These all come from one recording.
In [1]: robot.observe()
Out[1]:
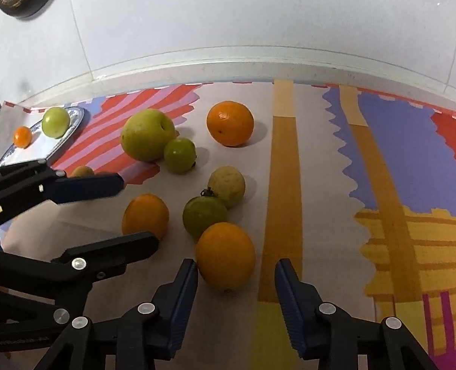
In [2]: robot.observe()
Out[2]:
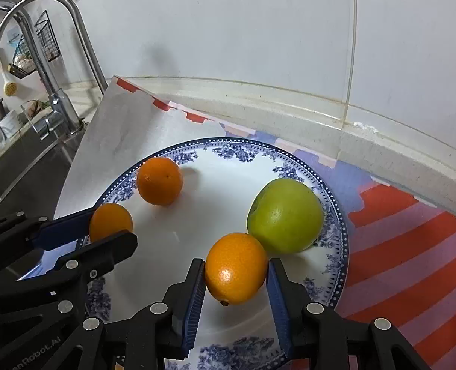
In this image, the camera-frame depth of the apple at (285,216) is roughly 0.127 metres.
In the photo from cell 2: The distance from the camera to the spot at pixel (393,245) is 0.140 metres.
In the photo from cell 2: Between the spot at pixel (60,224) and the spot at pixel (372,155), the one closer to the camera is the spot at pixel (60,224).
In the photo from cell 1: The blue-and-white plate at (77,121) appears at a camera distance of 0.292 metres.
